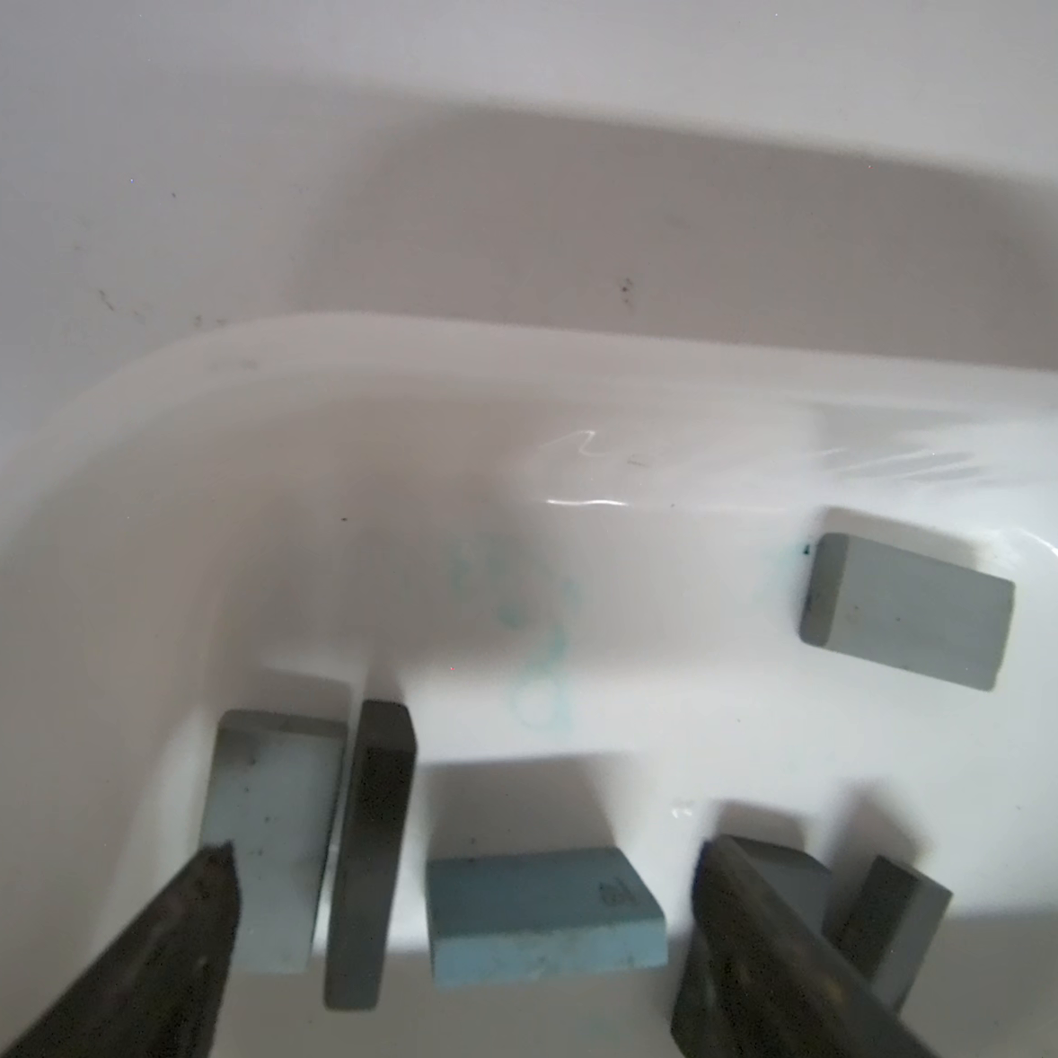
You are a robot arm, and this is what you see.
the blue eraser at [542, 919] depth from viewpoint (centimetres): 11.6
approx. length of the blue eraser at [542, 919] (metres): 0.045
